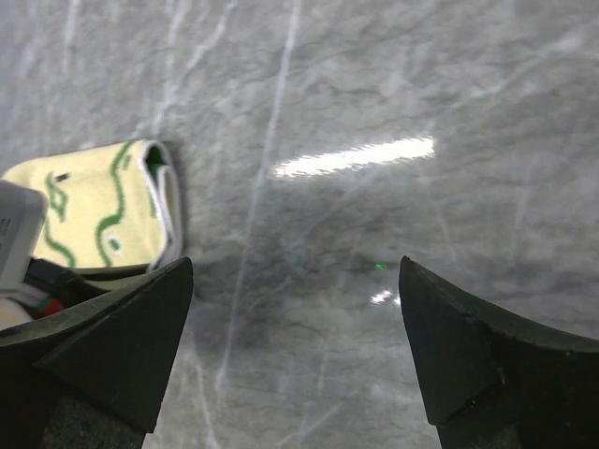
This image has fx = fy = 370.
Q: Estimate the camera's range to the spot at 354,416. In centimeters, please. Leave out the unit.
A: 21.3
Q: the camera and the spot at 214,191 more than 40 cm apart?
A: No
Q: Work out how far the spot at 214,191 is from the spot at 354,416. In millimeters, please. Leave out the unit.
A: 169
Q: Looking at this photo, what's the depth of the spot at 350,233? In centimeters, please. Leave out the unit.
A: 20.2
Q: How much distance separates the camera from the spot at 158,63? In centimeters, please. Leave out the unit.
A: 27.5
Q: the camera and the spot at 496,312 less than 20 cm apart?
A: Yes
